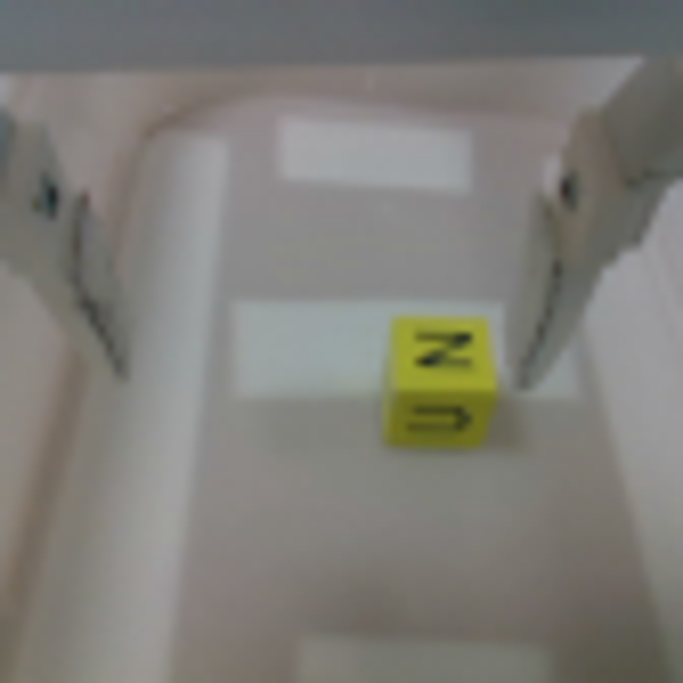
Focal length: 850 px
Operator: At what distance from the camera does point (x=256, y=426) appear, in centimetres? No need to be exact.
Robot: 32 cm
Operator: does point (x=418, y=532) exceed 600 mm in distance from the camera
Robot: No
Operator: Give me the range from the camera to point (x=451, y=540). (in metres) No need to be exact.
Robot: 0.29 m
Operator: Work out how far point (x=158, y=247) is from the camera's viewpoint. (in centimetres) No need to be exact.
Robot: 37 cm
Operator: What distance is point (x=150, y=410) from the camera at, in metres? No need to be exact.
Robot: 0.32 m
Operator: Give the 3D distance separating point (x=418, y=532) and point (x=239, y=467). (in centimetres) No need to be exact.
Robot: 7 cm
